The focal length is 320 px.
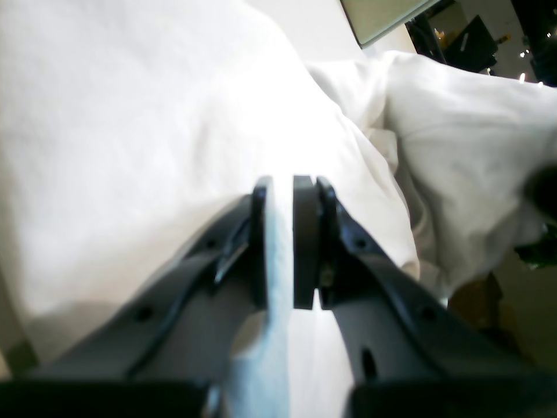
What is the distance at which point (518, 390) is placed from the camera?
0.126ft

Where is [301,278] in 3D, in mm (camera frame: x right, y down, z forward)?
(8, 23, 104)

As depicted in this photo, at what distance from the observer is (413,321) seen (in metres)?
0.059

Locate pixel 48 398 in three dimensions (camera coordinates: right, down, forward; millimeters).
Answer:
(-28, 23, 39)

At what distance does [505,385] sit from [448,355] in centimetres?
1.2

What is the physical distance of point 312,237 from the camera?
0.102 m

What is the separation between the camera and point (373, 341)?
0.072 m

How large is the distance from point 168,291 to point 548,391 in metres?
0.065

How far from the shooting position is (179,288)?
69mm

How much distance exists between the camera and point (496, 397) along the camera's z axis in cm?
3.8

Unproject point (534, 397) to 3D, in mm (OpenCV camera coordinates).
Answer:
(32, 24, 38)

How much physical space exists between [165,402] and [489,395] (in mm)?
40

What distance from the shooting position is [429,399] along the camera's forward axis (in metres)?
0.039

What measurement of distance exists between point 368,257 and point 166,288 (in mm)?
48

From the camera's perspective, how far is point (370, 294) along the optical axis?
73 millimetres

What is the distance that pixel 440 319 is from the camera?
0.196 ft
